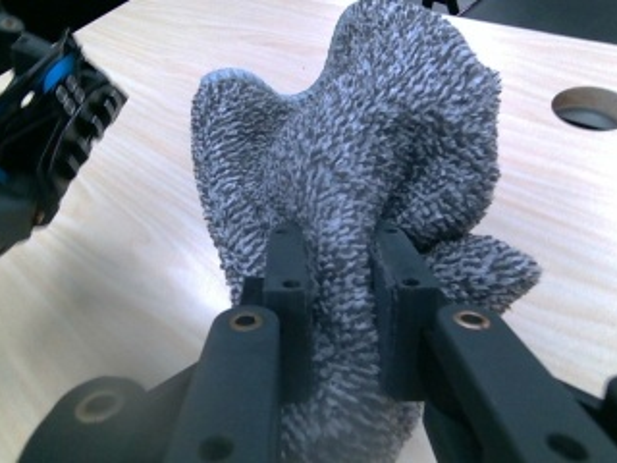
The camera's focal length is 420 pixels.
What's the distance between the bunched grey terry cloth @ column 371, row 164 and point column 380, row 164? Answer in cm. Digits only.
0.2
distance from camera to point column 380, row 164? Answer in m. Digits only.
0.094
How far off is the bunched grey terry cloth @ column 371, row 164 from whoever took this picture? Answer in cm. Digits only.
9.3
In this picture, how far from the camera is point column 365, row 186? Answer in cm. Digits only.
9.3
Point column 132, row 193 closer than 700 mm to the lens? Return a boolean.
true
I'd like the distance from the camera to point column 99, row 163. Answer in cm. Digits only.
34.1
